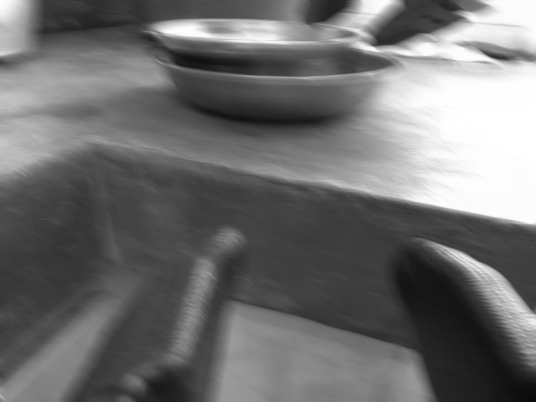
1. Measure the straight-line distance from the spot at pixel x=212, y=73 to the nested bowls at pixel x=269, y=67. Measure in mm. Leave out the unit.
34
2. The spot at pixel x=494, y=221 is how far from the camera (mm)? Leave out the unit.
148
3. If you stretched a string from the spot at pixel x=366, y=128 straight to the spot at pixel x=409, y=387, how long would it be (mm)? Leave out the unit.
155
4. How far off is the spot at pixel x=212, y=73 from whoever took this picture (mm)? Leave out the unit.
224
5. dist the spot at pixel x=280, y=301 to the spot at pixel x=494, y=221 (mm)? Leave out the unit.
108
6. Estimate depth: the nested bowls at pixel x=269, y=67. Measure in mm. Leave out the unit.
236
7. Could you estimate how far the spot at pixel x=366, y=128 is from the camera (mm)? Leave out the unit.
242
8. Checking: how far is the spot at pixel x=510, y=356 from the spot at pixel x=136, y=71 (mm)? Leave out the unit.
369
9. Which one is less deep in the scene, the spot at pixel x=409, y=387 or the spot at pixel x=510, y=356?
spot at pixel x=510, y=356
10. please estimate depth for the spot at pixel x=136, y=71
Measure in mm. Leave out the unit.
366
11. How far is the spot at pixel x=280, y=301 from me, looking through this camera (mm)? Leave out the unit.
207
